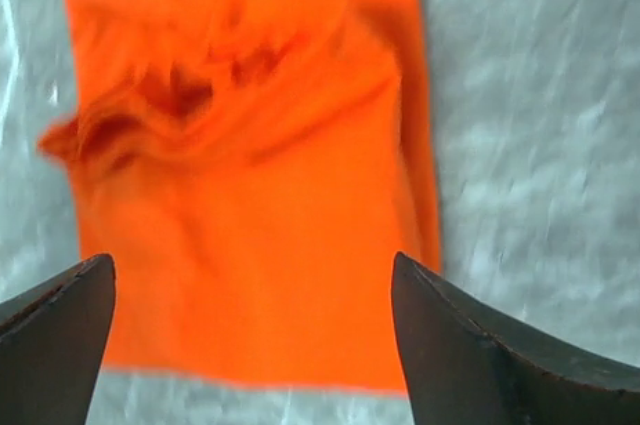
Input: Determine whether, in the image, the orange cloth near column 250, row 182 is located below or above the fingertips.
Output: above
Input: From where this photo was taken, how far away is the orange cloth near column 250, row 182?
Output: roughly 27 centimetres
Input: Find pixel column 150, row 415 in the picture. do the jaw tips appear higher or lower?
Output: higher
